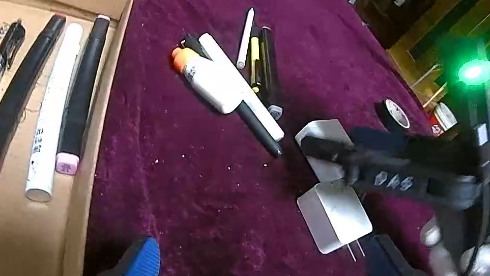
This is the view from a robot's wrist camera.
* **farther one between the white stylus at <249, 18> and the black pen at <3, 59>:** the white stylus
* **width of the glue bottle at <207, 77>:** 3 centimeters
* **measured depth of the white tube at <49, 126>:** 14 centimeters
